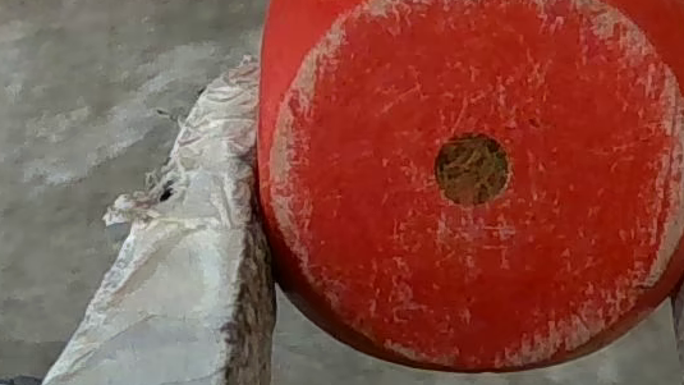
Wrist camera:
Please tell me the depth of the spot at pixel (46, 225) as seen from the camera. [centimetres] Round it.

~73 cm

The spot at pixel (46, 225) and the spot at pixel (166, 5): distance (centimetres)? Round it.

~23 cm

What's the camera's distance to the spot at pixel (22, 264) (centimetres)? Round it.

~72 cm

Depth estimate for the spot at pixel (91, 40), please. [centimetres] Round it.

~77 cm

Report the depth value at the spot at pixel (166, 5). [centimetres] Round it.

~78 cm

